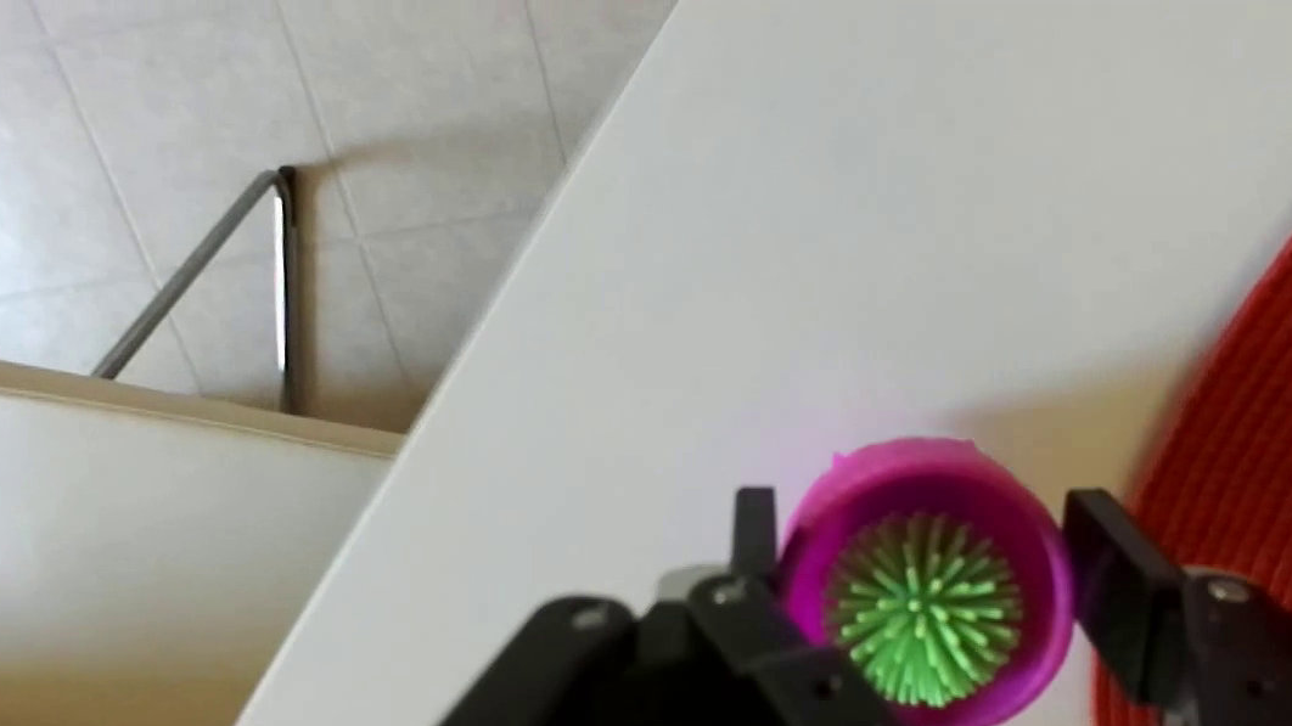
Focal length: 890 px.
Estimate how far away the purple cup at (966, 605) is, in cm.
16.5
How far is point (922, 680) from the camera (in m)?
0.168
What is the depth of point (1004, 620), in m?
0.166
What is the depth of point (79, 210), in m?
0.920
